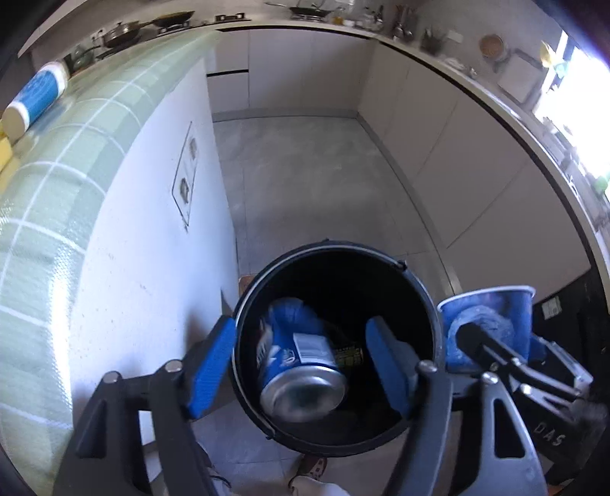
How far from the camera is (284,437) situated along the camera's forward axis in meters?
0.17

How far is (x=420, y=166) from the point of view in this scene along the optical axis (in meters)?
1.06

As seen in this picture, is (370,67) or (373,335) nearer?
(373,335)

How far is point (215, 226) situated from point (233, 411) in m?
0.64

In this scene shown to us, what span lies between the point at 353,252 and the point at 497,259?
85.5cm

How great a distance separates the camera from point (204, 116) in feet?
1.42

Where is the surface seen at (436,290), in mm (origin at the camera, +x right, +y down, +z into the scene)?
(671, 148, 972)

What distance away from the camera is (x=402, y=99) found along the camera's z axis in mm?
1001

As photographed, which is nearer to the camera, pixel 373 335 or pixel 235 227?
pixel 373 335

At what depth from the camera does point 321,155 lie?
1.33m

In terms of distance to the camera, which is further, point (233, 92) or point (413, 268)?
point (233, 92)

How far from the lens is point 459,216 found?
869 millimetres

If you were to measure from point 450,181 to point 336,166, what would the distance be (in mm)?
672

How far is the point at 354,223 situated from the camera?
1.11 metres

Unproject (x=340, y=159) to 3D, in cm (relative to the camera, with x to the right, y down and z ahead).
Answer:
(26.7, -62.4, 133.3)

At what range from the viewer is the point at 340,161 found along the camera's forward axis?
132.5 centimetres

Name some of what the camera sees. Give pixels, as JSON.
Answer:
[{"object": "blue can", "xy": [301, 366]}, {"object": "green-tiled table", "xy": [49, 179]}, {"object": "blue-and-white cup", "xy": [34, 95]}, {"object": "black bin", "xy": [427, 301]}]

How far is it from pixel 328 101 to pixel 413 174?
884mm
